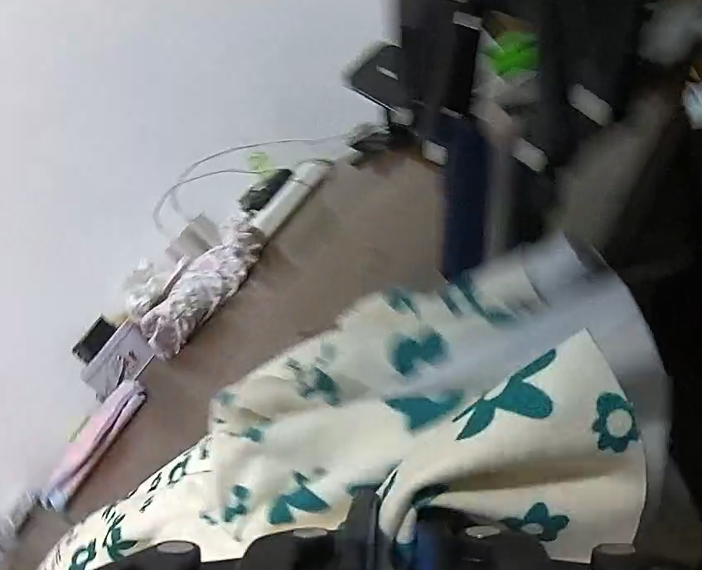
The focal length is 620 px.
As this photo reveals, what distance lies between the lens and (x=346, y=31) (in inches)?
43.55

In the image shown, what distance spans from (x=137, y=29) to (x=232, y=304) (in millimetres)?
560

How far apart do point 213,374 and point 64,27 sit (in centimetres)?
70.5

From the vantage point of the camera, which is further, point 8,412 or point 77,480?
point 8,412

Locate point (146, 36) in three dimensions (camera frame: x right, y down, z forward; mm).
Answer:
(-340, -414, 928)

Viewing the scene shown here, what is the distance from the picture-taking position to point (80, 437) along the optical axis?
65.3 cm

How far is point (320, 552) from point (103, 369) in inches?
30.87

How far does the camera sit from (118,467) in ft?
1.739

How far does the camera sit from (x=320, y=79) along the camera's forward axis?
1073mm

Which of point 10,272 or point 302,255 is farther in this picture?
point 10,272

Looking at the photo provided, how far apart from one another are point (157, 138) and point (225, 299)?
0.380 m

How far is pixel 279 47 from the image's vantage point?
1040mm

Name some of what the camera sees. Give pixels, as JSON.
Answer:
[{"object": "garment", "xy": [481, 423]}]

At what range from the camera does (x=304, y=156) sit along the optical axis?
102.9 cm

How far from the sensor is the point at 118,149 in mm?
901

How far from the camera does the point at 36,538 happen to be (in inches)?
23.89

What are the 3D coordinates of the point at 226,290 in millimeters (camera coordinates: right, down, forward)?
(-140, 5, 690)
